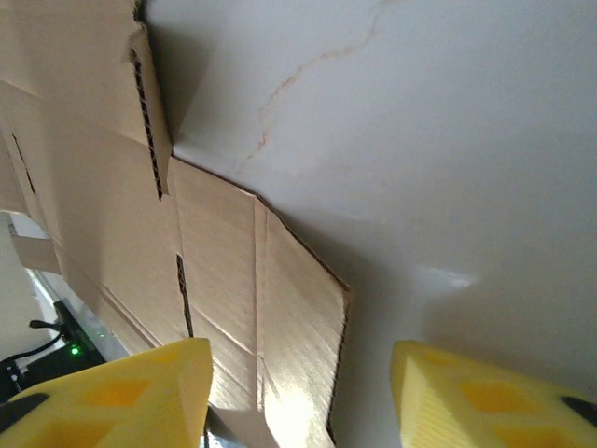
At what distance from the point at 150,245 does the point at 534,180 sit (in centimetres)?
18.5

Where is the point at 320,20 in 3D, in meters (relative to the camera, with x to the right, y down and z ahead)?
(0.005, -0.046, 0.082)

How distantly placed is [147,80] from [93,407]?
0.111 m

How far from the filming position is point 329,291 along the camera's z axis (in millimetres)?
112

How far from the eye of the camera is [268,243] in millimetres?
126

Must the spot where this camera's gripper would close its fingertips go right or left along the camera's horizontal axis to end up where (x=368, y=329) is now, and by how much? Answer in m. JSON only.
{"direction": "right", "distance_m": 0.020}

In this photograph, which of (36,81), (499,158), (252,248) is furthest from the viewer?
(36,81)

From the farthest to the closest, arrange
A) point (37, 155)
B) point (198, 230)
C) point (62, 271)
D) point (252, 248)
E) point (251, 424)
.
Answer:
1. point (62, 271)
2. point (37, 155)
3. point (251, 424)
4. point (198, 230)
5. point (252, 248)

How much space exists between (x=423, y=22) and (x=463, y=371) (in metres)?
0.068

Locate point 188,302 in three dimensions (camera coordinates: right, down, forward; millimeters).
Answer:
(-57, 41, 193)

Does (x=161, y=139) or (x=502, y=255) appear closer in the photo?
(x=502, y=255)

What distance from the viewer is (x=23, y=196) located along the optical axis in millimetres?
422

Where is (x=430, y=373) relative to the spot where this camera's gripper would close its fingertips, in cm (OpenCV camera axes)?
(2.5, -0.4, -2.3)

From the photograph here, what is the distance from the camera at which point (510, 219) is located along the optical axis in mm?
70

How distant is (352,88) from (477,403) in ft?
0.232

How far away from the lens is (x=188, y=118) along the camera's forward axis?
132 mm

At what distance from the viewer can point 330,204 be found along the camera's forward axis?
10.0cm

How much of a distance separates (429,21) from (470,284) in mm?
54

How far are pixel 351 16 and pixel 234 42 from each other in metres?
0.040

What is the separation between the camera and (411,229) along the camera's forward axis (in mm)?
85

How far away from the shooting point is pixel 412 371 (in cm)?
7.8

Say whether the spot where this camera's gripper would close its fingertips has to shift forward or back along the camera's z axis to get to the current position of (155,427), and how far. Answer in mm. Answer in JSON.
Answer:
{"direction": "back", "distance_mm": 34}

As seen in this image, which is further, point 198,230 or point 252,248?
point 198,230

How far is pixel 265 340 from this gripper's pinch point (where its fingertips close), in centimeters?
6.0

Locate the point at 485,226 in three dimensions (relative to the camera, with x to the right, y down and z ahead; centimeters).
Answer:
(3.8, 0.0, 7.4)

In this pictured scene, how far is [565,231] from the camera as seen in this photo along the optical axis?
0.064 m

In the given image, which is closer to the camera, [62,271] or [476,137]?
[476,137]
